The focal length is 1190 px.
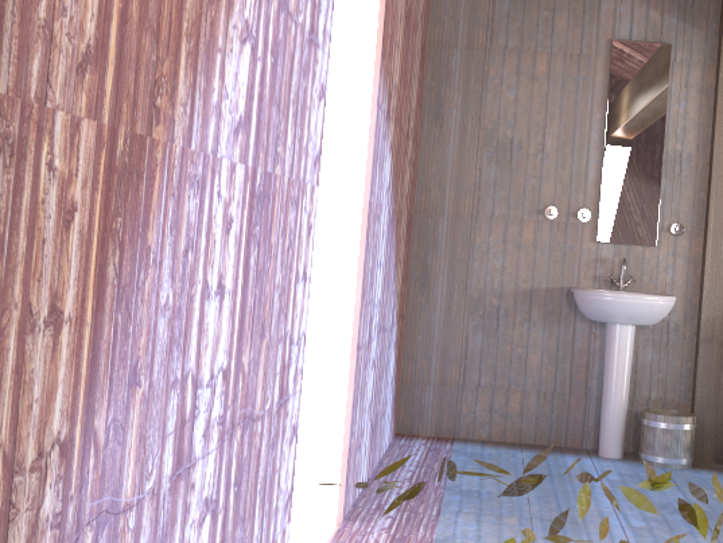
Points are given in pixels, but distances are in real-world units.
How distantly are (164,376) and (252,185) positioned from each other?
2.22 feet

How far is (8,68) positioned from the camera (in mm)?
1392

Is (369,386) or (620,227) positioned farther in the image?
(620,227)

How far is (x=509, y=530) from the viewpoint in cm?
490

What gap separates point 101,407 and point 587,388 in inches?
214

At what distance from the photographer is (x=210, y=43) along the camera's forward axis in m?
2.25

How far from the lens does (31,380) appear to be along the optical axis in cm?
156

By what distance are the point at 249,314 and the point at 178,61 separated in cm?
88

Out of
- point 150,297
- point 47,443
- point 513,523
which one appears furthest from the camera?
point 513,523

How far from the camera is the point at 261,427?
307cm

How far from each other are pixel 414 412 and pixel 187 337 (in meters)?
4.89

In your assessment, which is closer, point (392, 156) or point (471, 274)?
point (392, 156)

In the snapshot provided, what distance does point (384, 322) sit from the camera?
5.88 meters

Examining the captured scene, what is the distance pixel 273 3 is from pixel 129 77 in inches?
39.6

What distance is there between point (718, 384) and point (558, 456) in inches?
40.7

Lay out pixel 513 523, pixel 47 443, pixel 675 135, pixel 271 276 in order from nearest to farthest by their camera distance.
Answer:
pixel 47 443 < pixel 271 276 < pixel 513 523 < pixel 675 135

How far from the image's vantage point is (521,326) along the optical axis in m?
7.00

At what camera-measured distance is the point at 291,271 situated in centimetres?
328

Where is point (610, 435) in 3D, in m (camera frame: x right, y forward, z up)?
(1.41, 6.71, -0.93)

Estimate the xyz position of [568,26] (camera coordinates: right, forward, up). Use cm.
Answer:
(122, 693, 145)

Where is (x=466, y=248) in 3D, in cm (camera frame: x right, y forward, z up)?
(62, 703, 14)

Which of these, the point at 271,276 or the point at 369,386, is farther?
the point at 369,386

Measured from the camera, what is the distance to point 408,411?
709 cm
